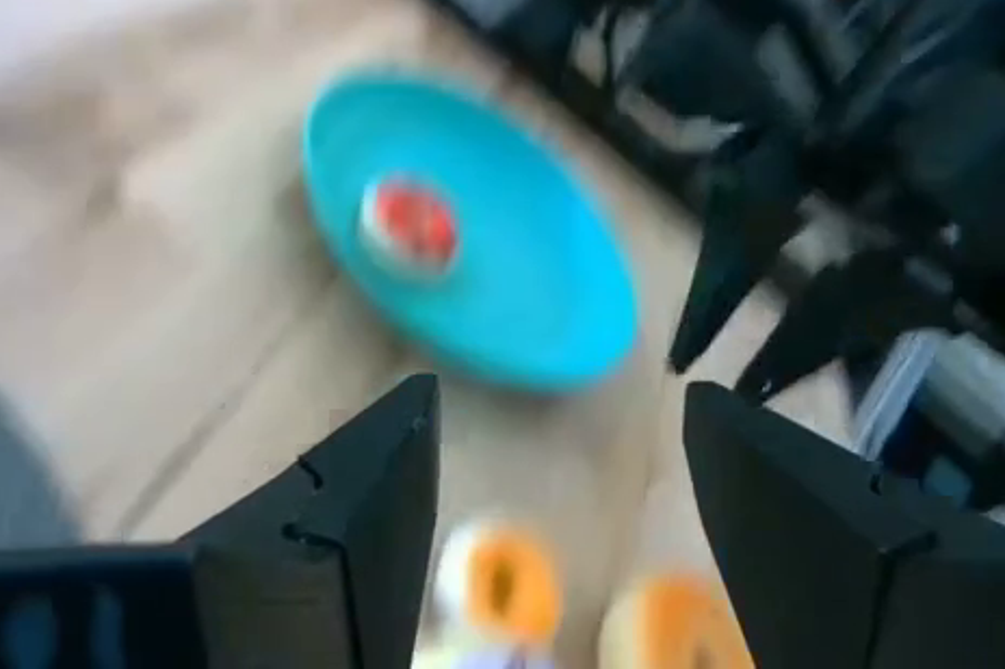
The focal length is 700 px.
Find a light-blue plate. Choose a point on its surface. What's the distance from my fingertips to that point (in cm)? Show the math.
Where the fingertips would meet: pixel (573, 412), depth ≈ 11.0 cm
Light-blue plate: pixel (529, 312), depth ≈ 37.3 cm
Ahead = object depth − fingertip depth = 37.3 − 11.0 = 26.3 cm
Right of the fingertips ≈ 0.1 cm
Down from the fingertips ≈ -0.7 cm
Total distance = √(ahead² + right² + down²) = √(26.3² + 0.1² + (-0.7)²) = 26.3 cm
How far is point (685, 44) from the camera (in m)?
0.212
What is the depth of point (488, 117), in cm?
42.5
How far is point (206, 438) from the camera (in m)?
0.231
